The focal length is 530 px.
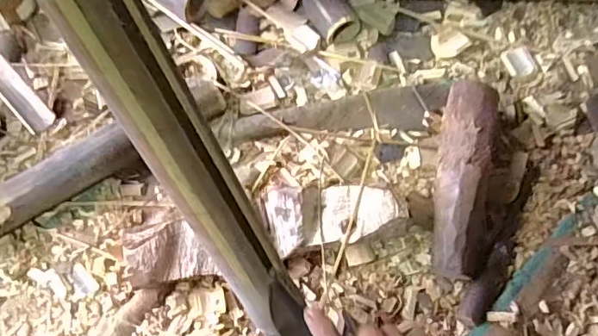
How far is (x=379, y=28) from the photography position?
777 millimetres

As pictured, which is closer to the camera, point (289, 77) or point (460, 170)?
point (460, 170)

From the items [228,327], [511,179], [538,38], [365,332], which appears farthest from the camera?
[538,38]

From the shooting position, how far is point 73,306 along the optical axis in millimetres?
618

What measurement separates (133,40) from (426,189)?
46.4cm

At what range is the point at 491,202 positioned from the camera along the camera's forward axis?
65.9 cm

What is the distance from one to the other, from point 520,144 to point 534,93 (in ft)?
0.306

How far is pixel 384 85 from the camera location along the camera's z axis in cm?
73.9

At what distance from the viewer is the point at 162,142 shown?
1.223 ft

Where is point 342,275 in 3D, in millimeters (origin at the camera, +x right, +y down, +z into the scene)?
(53, 131, 646)

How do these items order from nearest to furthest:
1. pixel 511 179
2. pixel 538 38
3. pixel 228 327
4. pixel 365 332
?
pixel 365 332
pixel 228 327
pixel 511 179
pixel 538 38

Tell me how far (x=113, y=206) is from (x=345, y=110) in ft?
1.060

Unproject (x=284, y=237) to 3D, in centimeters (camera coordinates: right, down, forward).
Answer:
(-1.7, 8.1, 61.9)

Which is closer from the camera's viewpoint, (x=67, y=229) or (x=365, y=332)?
(x=365, y=332)

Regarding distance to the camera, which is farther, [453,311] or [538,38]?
[538,38]

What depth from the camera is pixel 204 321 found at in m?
0.610

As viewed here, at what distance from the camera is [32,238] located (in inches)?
25.20

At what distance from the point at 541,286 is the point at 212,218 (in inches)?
16.92

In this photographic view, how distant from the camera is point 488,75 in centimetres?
76.8

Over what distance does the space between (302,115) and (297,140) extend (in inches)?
1.38

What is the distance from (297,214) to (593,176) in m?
0.410

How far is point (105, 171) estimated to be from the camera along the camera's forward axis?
25.40 inches

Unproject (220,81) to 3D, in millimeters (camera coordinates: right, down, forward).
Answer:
(-107, -118, 721)
